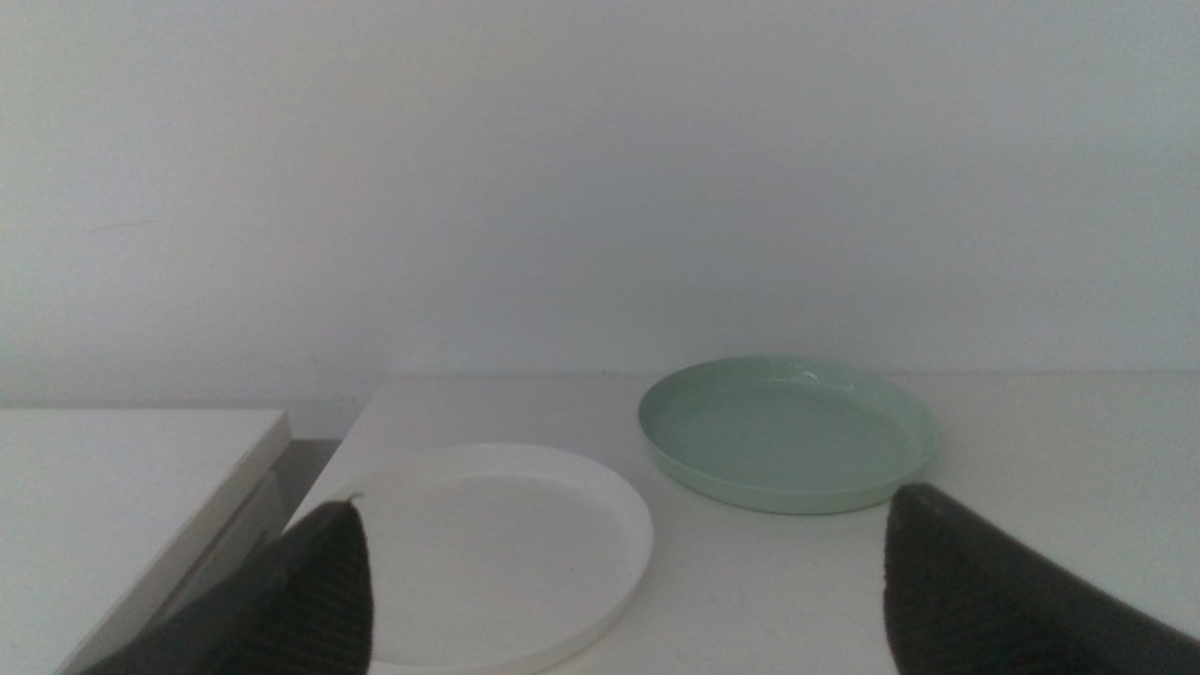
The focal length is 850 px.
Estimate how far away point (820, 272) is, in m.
0.64
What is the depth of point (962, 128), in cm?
59.3
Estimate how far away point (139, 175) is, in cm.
63.4
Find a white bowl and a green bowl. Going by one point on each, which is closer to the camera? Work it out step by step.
White bowl: pixel (486, 552), depth ≈ 47.0 cm
Green bowl: pixel (788, 435), depth ≈ 58.3 cm
Comparison: 47.0 < 58.3
Answer: white bowl
